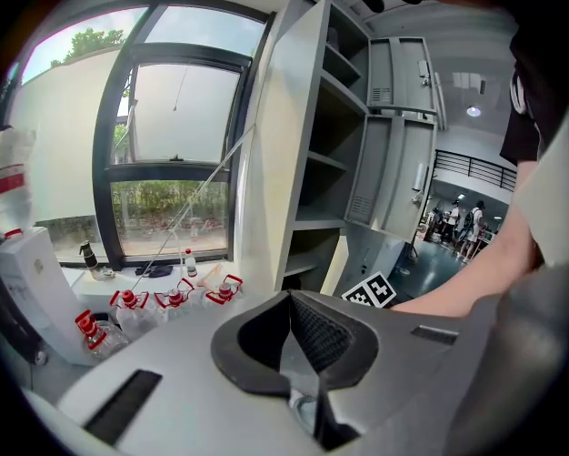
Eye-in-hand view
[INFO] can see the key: no
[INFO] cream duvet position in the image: not in view
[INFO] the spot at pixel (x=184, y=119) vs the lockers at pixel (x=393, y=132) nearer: the lockers at pixel (x=393, y=132)
